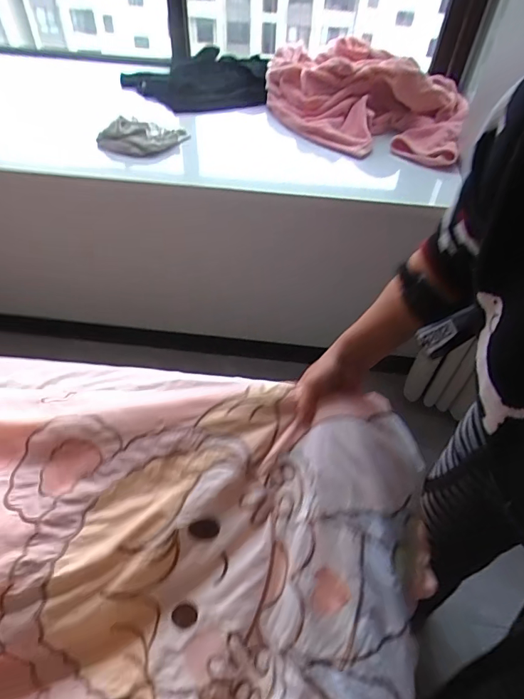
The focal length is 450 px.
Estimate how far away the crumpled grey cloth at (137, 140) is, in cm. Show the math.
Edges: (100, 131), (178, 146)
Actual size ≈ 18.0 cm
Size in the image = sqrt((178 - 100)^2 + (146 - 131)^2) = 79 px
Distance = focal length * actual size / size in the image = 450 * 18.0 / 79 = 102.5 cm
